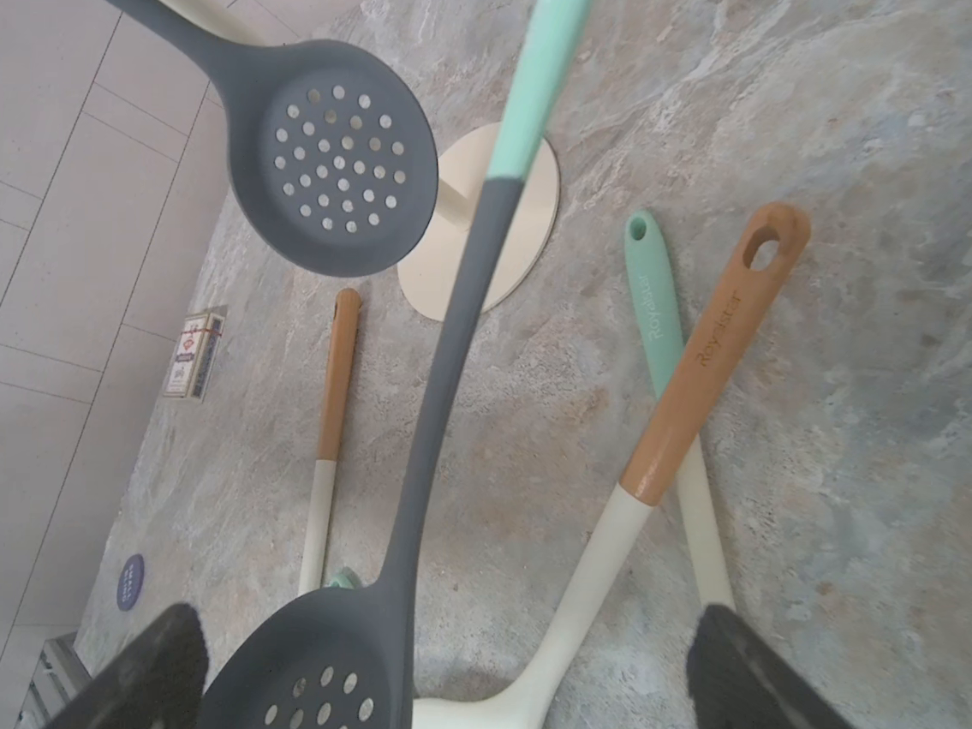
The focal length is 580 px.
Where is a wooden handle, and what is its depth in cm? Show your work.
Position in the image: (745, 292)
Edges: (631, 494), (793, 206)
Size in the image = √((793 - 631)² + (494 - 206)²) = 330 px
Real size ≈ 12.7 cm
Distance from the camera = focal length · real size / size in the image = 580 · 12.7 / 330 = 22.3 cm
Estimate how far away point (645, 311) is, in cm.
28.8
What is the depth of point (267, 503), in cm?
47.4
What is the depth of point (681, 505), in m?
0.246
